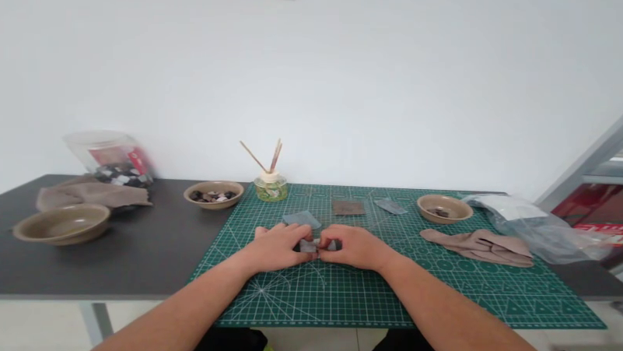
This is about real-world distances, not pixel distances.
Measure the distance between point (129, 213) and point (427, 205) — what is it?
619 mm

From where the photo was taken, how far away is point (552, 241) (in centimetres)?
40.0

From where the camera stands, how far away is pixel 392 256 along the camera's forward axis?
0.321m

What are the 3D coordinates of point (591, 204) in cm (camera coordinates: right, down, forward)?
(161.6, 20.6, 123.4)

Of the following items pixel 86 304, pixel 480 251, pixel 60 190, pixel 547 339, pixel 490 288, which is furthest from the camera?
pixel 547 339

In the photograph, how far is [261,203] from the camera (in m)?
0.554

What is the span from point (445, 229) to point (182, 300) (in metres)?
0.478

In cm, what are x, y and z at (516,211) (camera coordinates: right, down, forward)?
(42.0, 9.2, 44.9)

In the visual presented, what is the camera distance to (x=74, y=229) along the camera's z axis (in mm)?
448

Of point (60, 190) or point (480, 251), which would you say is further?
point (60, 190)

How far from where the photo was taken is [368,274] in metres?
0.341

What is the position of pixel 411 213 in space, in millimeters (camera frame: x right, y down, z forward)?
(226, 110, 517)

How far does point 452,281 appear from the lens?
0.324 meters

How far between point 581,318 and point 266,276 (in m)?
0.467

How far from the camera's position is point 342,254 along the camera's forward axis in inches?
13.32

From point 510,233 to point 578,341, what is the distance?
1109mm

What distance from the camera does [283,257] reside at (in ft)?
1.075

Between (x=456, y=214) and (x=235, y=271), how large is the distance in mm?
455

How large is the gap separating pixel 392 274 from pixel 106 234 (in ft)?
1.626

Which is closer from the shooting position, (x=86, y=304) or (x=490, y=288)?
(x=490, y=288)

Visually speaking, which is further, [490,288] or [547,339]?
[547,339]

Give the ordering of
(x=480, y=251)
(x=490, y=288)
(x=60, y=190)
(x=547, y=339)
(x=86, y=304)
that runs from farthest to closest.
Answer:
(x=547, y=339)
(x=86, y=304)
(x=60, y=190)
(x=480, y=251)
(x=490, y=288)

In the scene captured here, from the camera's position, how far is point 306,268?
0.356 metres
